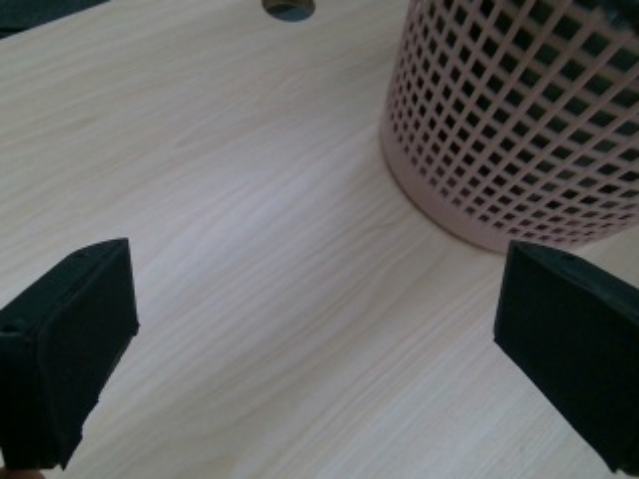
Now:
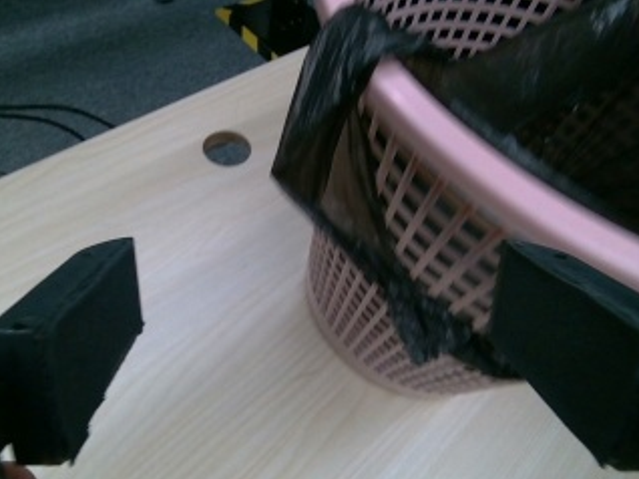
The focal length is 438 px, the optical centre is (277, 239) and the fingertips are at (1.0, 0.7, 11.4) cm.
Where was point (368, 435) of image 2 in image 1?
[452, 291]
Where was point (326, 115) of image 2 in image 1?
out of view
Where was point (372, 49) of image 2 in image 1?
out of view
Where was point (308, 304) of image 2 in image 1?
[383, 157]
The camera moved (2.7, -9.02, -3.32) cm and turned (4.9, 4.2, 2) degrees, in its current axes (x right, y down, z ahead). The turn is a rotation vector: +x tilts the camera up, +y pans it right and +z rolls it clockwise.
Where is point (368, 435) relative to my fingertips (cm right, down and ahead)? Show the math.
In image 1: (452, 291)
Lens distortion: small
With the camera's turn undone = (452, 291) rotated by (-4.9, -4.2, -2) degrees = (420, 322)
Disparity in y = 322 - 435 = -113 px
Pixels from centre = 322 - 239 = 83 px
Depth = (focal length * move down - pixels from centre * move ahead) / disparity = (438 * (-9.02) - 83 * (-3.32)) / (-113) = (-3950.76 - (-275.56)) / (-113) = -3675.2 / (-113) = 32.5 cm
Right of the camera = (x - centre x) * depth / focal length = (368 - 277) * 32.5 / 438 = 6.8 cm
Down from the camera = (y - centre y) * depth / focal length = (435 - 239) * 32.5 / 438 = 14.5 cm
From the fingertips = (right, down, depth) - fingertips = (6.8, 14.5, 32.5) - (1.0, 0.7, 11.4) = (5.8, 13.8, 21.1) cm
If I closed now, would that point be between the fingertips? no
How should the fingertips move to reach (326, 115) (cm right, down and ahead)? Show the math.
In image 1: out of view, so can't triangulate
Depth by eye ~ 16.2 cm
Right of the camera = (x - centre x) * depth / focal length = (326 - 277) * 16.2 / 438 = 1.8 cm
Down from the camera = (y - centre y) * depth / focal length = (115 - 239) * 16.2 / 438 = -4.6 cm
From the fingertips = (right, down, depth) - fingertips = (1.8, -4.6, 16.2) - (1.0, 0.7, 11.4) = (0.8, -5.3, 4.8) cm
If I closed now, would that point be between the fingertips? no
